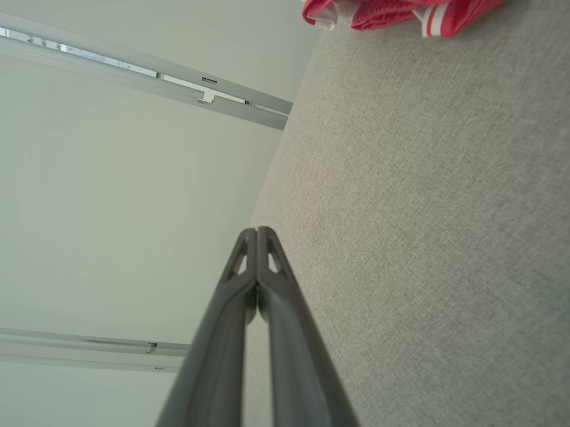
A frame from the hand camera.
Question: Quick one: depth of pixel (386, 207)? In millimeters, please.
Answer: Approx. 211 millimeters

Question: Less than 200 millimeters between the lens and pixel (360, 163)? Reply YES or NO.
Answer: NO

Question: For this image, determine the depth of pixel (363, 293). In millimeters, please.
Answer: Approx. 219 millimeters

Question: What's the range from the camera to pixel (116, 210)? In millimeters, please.
Answer: Approx. 794 millimeters

